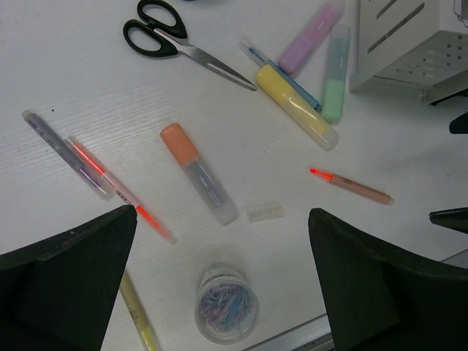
Q1. Scanning the image from left to right, is the orange marker @ (x=366, y=191) passed before the yellow marker @ (x=270, y=80)?
A1. no

Q2. If this shot were displayed unmirrored, unlike a selfie preview, is the yellow marker @ (x=270, y=80) on the right or left of the orange marker @ (x=366, y=191)?
A2. left

